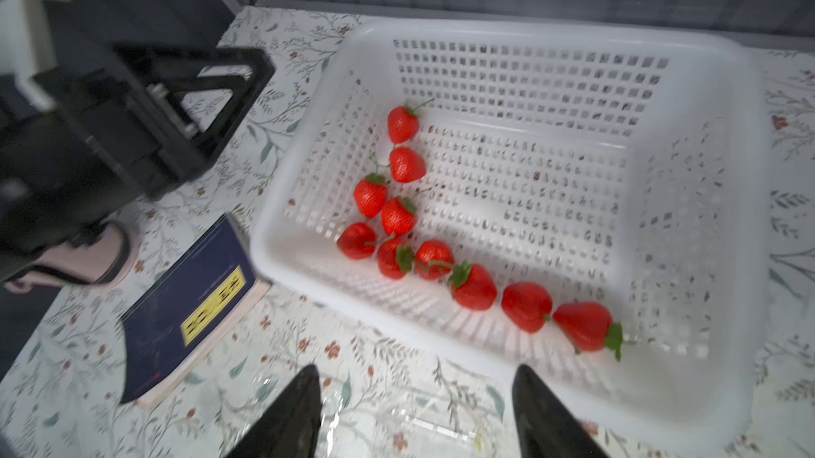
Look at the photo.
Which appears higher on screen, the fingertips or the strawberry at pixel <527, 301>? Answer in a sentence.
The strawberry at pixel <527, 301> is higher in the picture.
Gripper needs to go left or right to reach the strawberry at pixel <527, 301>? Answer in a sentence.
Relative to my fingers, the strawberry at pixel <527, 301> is on my right.
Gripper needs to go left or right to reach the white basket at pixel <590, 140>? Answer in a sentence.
Relative to my fingers, the white basket at pixel <590, 140> is on my right.
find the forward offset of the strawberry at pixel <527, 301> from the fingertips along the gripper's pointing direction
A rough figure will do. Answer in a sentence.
Depth-wise, along the approach, the strawberry at pixel <527, 301> lies in front of the fingers by 14 centimetres.
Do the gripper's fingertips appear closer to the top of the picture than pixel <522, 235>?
No.
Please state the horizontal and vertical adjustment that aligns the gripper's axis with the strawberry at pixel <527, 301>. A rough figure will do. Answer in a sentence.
The in-plane displacement from the gripper axis to the strawberry at pixel <527, 301> amounts to 9 centimetres right and 9 centimetres down.
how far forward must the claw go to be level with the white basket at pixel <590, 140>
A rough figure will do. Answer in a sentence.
The fingertips would come level with the white basket at pixel <590, 140> after a forward move of 26 centimetres.
